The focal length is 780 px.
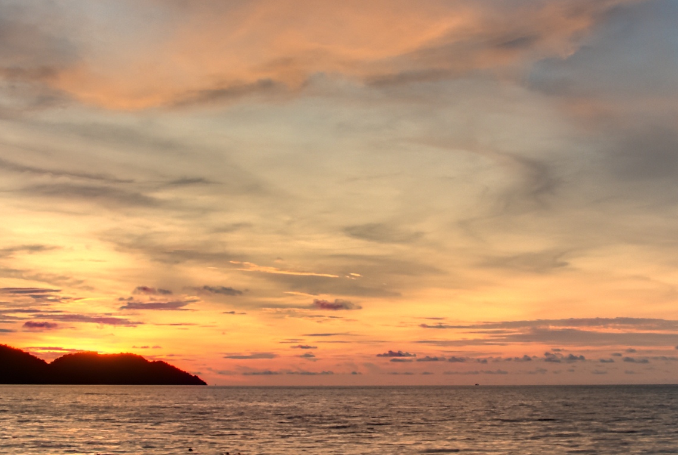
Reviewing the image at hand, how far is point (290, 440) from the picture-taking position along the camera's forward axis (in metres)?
59.8

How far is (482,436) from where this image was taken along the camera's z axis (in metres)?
64.7

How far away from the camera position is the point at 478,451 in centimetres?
5060

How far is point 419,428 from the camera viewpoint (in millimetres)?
76277

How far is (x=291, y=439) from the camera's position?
6100 centimetres

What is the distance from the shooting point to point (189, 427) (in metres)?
77.7

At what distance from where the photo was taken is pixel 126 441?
192ft

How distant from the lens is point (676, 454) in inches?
1753
